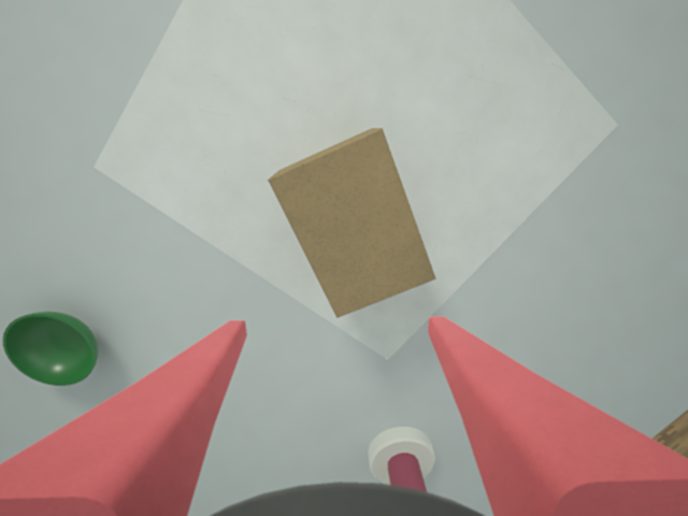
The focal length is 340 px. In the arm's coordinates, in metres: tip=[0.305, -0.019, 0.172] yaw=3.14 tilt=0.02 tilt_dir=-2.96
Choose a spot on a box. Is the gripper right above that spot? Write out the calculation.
Box: pixel (354, 221)
Going straight down, the gripper lands at: (332, 222)
Offset right in the picture ≈ 0.018 m
Offset up in the picture ≈ 0.000 m
Picture right, in the arm's axes = (cos(yaw), sin(yaw)) = (cos(3.14), sin(3.14)) = (-1.000, 0.002)
Picture up, in the arm's axes = (-sin(yaw), cos(yaw)) = (-0.002, -1.000)
Move = offset right · picture right + offset up · picture up = 0.018 · (-1.000, 0.002) + 0.000 · (-0.002, -1.000) = (-0.018, 0.000) m
New position = tip + move = (0.305, -0.019) + (-0.018, 0.000) = (0.287, -0.019) m
Length of the move = √((-0.018)² + 0.000²) = 0.018 m
Lined up (within 0.02 m)? 0.018 < 0.02, so yes
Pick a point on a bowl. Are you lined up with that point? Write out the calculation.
Bowl: pixel (51, 347)
Going straight down, the gripper lands at: (332, 222)
Offset right in the picture ≈ -0.324 m
Offset up in the picture ≈ -0.161 m
Picture right, in the arm's axes = (cos(yaw), sin(yaw)) = (cos(3.14), sin(3.14)) = (-1.000, 0.002)
Picture up, in the arm's axes = (-sin(yaw), cos(yaw)) = (-0.002, -1.000)
Move = offset right · picture right + offset up · picture up = -0.324 · (-1.000, 0.002) + (-0.161) · (-0.002, -1.000) = (0.324, 0.160) m
New position = tip + move = (0.305, -0.019) + (0.324, 0.160) = (0.629, 0.141) m
Length of the move = √(0.324² + 0.160²) = 0.361 m
Lined up (within 0.02 m)? 0.361 ≥ 0.02, so no
